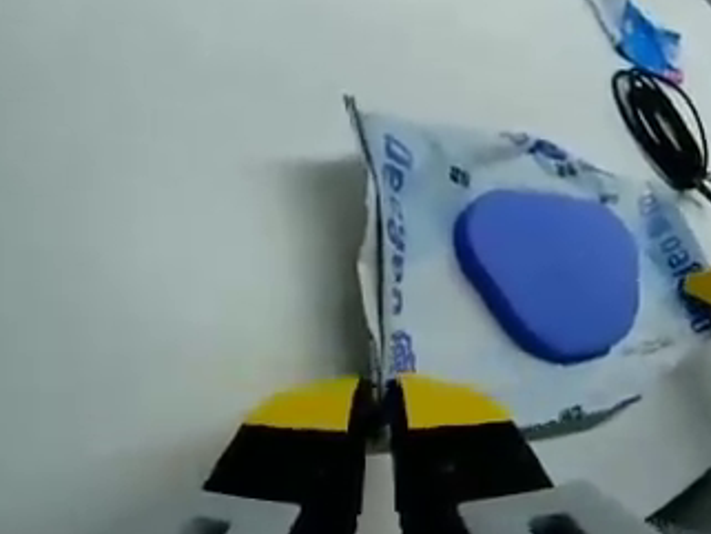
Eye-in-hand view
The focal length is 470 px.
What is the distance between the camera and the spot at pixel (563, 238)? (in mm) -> 182
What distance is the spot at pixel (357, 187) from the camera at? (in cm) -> 16.8
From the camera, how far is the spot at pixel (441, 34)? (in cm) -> 22.7
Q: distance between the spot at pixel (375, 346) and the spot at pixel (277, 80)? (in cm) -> 10.7
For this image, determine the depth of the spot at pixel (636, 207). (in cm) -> 22.3
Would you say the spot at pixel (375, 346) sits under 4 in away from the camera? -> Nope.
